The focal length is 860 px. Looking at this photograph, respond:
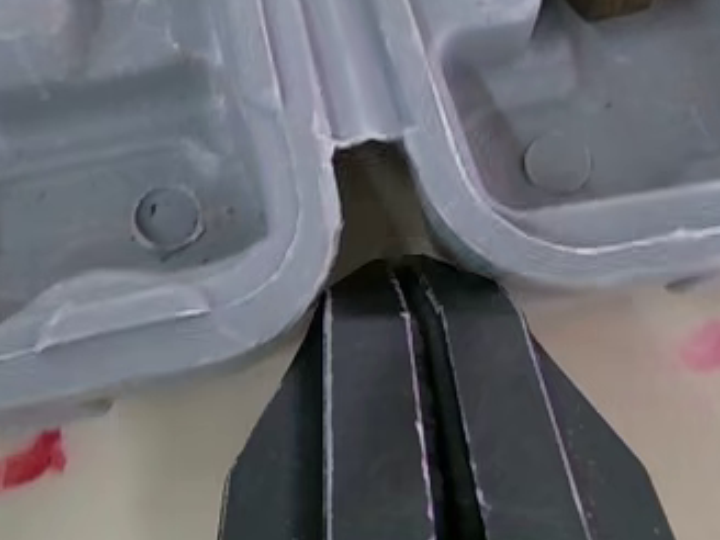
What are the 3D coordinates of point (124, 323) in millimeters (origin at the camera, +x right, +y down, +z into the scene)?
(-21, 5, 75)

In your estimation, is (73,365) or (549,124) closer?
(73,365)

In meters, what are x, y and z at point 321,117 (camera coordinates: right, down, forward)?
(-0.004, -0.015, 0.085)

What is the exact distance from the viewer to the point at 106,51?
0.318 feet

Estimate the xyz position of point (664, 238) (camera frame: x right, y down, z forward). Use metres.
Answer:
(0.029, -0.003, 0.084)

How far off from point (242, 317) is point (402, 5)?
38 mm

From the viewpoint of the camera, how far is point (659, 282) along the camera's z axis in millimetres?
85

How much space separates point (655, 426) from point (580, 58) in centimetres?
4.5

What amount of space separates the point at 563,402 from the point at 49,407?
0.157 ft

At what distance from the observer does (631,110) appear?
10.5cm

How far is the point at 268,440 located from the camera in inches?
2.75

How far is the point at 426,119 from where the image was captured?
8.8 centimetres

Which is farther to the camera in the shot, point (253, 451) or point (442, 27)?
point (442, 27)

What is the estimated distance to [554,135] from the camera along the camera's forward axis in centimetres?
10.2

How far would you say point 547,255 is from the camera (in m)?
0.082

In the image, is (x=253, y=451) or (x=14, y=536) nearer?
(x=253, y=451)

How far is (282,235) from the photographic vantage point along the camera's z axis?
78 millimetres

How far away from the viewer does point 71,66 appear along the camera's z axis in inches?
3.78

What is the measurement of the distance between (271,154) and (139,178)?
2.4 cm

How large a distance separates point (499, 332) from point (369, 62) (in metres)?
0.030

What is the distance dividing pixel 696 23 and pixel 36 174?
0.084 metres
